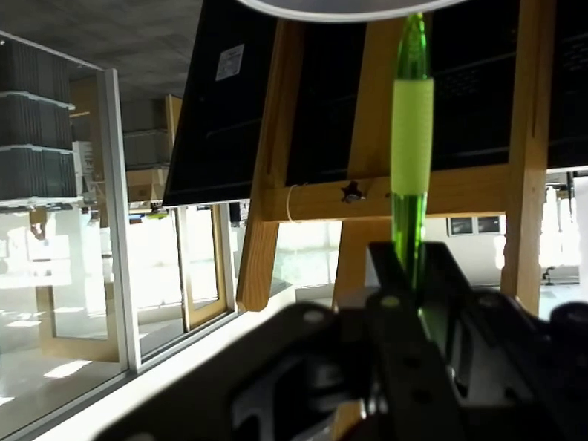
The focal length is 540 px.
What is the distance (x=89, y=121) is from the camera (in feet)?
14.233

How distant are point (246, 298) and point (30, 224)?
3.297m

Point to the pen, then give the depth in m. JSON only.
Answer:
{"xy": [411, 135], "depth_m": 0.156}

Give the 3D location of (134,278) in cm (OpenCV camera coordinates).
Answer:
(-129.5, 46.7, 445.1)

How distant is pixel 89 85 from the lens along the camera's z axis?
4.322 metres

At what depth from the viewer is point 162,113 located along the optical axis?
15.632ft

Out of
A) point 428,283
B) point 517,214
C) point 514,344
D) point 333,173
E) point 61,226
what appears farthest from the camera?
point 61,226

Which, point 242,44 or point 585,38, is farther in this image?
point 242,44

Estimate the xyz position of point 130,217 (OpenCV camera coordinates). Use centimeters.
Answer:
(-134.2, -2.2, 450.5)

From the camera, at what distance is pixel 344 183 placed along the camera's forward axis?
0.865 m

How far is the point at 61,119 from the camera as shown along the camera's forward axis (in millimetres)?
3811

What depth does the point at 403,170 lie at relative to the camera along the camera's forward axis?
0.159 m

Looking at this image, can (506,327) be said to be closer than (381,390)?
No

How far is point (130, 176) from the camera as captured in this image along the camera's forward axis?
470.5 cm

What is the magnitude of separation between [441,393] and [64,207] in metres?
4.368

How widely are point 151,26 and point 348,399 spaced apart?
3.470 metres

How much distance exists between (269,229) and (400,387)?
925 mm

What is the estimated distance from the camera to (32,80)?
360.0cm
